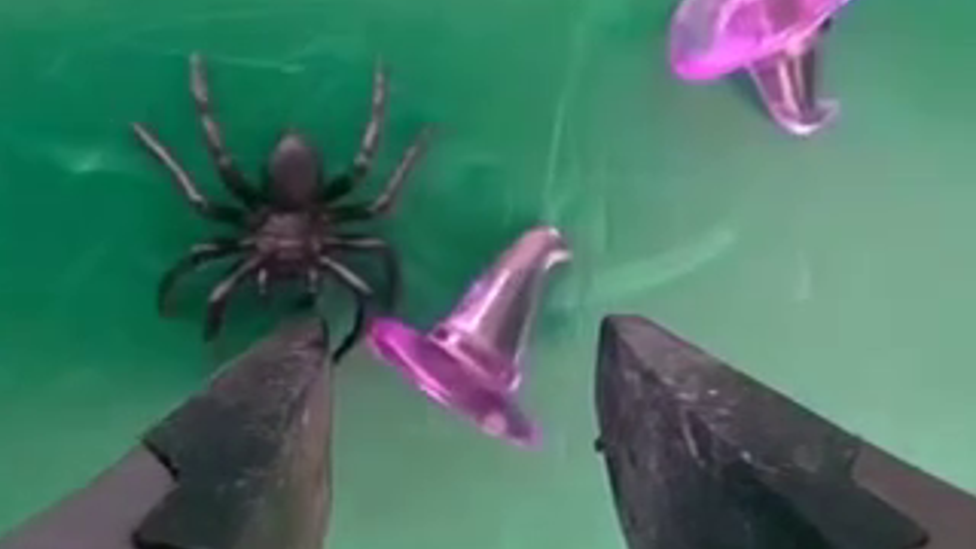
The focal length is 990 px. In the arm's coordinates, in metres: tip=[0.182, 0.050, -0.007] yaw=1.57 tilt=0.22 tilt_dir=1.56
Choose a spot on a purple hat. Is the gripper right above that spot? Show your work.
Purple hat: at (474, 330)
Going straight down, the gripper lands at: (497, 376)
Offset right in the image ~ -0.002 m
Offset up in the image ~ 0.005 m
Image right, in the arm's axes = (cos(yaw), sin(yaw)) = (cos(1.57), sin(1.57)) = (0.001, 1.000)
Image up, in the arm's axes = (-sin(yaw), cos(yaw)) = (-1.000, 0.001)
Move = offset right * image right + offset up * image up = -0.002 * (0.001, 1.000) + 0.005 * (-1.000, 0.001) = (-0.005, -0.002) m
Target = tip + move = (0.182, 0.050) + (-0.005, -0.002) = (0.177, 0.048) m
Distance to move = sqrt((-0.005)**2 + (-0.002)**2) = 0.005 m
Lined up (within 0.02 m)? 0.005 < 0.02, so yes
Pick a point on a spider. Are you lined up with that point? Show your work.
Spider: at (276, 215)
Going straight down, the gripper lands at: (497, 376)
Offset right in the image ~ -0.022 m
Offset up in the image ~ 0.019 m
Image right, in the arm's axes = (cos(yaw), sin(yaw)) = (cos(1.57), sin(1.57)) = (0.001, 1.000)
Image up, in the arm's axes = (-sin(yaw), cos(yaw)) = (-1.000, 0.001)
Move = offset right * image right + offset up * image up = -0.022 * (0.001, 1.000) + 0.019 * (-1.000, 0.001) = (-0.019, -0.022) m
Target = tip + move = (0.182, 0.050) + (-0.019, -0.022) = (0.163, 0.028) m
Distance to move = sqrt((-0.019)**2 + (-0.022)**2) = 0.029 m
Lined up (within 0.02 m)? 0.029 >= 0.02, so no
